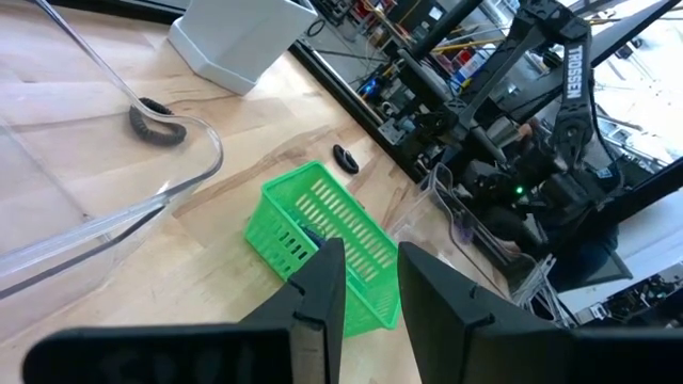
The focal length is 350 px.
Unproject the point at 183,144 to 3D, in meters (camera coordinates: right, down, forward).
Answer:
(-0.146, -0.045, 0.312)

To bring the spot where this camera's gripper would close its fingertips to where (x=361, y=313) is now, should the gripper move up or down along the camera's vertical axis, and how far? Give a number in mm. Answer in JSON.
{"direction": "down", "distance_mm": 77}

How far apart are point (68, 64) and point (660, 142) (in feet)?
13.25

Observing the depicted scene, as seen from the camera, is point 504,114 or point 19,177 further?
point 504,114

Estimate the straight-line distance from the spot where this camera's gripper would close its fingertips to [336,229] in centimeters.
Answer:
27.0

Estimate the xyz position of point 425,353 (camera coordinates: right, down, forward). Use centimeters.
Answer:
(1.9, 3.8, 8.2)

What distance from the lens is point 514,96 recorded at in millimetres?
1068

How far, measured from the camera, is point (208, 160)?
1.052 feet

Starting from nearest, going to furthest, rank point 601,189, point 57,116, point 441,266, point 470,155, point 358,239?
point 441,266 → point 57,116 → point 358,239 → point 601,189 → point 470,155

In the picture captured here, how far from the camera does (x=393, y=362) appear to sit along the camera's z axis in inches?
12.39

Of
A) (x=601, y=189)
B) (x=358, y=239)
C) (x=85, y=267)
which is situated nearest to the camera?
(x=85, y=267)

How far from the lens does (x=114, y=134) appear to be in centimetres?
27.0

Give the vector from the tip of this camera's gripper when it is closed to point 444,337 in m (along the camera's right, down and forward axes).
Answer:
(0.011, 0.010, -0.039)

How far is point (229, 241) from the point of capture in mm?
282

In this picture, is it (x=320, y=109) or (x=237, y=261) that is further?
(x=320, y=109)

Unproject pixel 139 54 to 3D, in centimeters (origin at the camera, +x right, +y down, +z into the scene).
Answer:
(-20.8, -14.2, 34.7)

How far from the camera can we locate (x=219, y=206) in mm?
298

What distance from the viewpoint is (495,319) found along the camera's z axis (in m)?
0.06

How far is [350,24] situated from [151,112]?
3557 mm

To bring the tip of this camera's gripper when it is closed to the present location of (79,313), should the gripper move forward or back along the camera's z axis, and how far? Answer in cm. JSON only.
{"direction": "forward", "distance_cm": 7.6}

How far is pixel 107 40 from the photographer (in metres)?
0.33

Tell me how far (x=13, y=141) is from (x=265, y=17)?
0.857ft

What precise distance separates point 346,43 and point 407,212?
128.77 inches

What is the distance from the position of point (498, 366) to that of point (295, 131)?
1.528 feet

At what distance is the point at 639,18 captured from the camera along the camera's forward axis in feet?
2.32

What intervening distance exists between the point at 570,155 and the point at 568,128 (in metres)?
0.05
